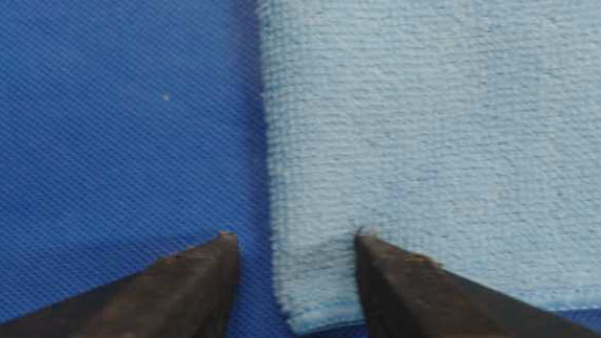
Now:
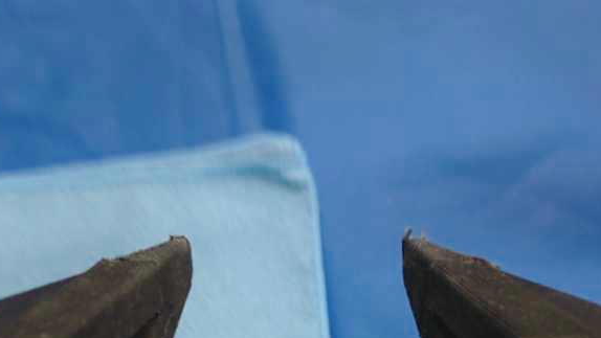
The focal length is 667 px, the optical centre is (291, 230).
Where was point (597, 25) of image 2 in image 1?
out of view
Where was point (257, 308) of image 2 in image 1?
out of view
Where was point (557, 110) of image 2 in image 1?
out of view
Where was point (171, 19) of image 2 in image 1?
out of view
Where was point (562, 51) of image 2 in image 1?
out of view
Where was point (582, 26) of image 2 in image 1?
out of view
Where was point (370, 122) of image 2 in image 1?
out of view
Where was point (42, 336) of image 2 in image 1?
on the gripper
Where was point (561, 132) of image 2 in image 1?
out of view
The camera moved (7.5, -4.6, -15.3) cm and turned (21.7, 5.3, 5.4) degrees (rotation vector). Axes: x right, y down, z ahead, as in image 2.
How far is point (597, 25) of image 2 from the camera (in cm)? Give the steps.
In image 1: out of view, so can't triangulate
Estimated depth ≈ 37.4 cm
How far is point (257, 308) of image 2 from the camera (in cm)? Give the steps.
In image 1: out of view, so can't triangulate
Estimated depth ≈ 31.2 cm
